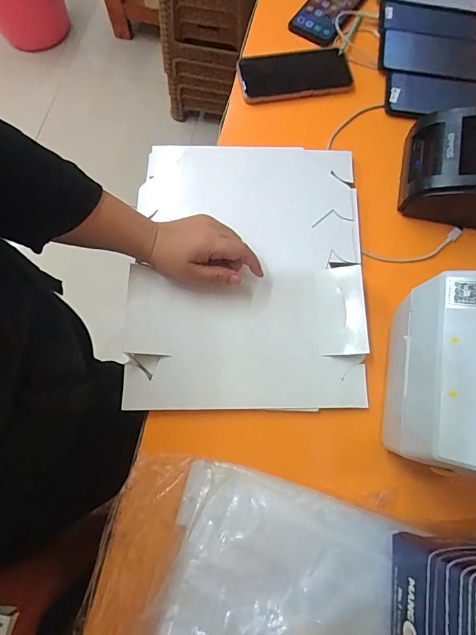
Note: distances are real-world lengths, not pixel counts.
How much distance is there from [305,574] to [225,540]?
0.268 ft

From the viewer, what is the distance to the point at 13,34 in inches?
61.30

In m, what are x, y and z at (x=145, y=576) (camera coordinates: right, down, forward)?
(-0.088, 0.247, 0.396)

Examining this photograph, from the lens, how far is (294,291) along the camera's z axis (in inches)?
19.07

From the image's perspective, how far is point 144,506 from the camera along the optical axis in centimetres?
40.9

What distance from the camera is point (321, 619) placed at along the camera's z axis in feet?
1.237

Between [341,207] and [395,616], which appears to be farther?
[341,207]

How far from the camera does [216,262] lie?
17.65 inches

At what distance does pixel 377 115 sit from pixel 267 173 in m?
0.199

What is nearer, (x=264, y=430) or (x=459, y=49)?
(x=264, y=430)

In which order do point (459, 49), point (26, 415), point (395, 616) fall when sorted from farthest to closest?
point (459, 49)
point (26, 415)
point (395, 616)

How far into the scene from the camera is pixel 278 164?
0.525 metres

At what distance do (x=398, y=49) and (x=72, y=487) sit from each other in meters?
0.743

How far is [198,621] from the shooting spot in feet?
1.256

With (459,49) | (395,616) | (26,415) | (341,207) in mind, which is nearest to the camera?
(395,616)

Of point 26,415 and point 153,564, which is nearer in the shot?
point 153,564

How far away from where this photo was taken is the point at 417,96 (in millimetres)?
555

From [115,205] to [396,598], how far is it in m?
0.471

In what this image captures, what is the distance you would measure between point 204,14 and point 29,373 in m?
1.291

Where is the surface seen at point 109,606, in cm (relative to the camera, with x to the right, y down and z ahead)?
(-12.0, 26.9, 38.8)

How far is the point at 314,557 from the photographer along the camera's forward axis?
39.2 cm

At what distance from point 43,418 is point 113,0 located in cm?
176.9

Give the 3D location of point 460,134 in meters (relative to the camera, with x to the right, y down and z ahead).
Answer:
(0.265, -0.218, 0.453)
